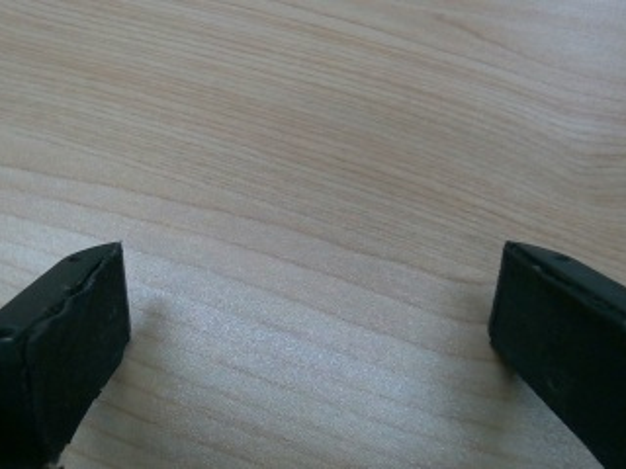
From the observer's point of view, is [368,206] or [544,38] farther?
[544,38]

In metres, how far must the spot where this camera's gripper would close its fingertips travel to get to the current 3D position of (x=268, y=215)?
0.016

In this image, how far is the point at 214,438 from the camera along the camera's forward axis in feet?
0.291

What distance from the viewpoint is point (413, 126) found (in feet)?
0.432

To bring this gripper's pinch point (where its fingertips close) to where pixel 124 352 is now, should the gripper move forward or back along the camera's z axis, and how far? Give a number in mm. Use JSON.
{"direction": "back", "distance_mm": 18}

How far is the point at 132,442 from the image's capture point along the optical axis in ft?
0.286

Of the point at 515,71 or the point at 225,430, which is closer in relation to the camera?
the point at 225,430

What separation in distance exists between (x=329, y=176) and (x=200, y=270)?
45 mm

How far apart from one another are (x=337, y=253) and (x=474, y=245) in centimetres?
3.6

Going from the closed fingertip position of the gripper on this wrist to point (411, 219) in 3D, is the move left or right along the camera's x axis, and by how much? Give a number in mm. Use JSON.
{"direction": "right", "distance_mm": 28}

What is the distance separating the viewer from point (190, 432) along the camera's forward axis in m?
0.089

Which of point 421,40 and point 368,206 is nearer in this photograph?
point 368,206

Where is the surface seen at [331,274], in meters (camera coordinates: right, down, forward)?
(0.004, 0.010, 0.108)

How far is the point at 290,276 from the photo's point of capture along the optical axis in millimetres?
107

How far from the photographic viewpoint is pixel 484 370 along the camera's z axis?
10.0 centimetres

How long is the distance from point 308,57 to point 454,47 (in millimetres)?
50

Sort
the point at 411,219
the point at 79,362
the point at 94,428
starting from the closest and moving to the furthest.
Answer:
the point at 79,362 → the point at 94,428 → the point at 411,219

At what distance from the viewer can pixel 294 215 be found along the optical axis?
0.378 ft

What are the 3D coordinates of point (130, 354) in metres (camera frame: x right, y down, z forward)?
(-0.043, 0.028, 0.096)

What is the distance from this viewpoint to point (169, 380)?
9.4 centimetres

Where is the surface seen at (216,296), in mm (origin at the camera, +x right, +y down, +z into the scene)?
(-24, 15, 103)

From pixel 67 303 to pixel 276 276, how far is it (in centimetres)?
5.3

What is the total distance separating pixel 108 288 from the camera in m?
0.075

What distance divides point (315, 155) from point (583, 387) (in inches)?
3.28

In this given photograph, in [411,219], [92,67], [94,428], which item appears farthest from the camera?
[92,67]

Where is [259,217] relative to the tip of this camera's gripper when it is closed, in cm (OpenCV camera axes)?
(-1.3, -1.1, 0.1)
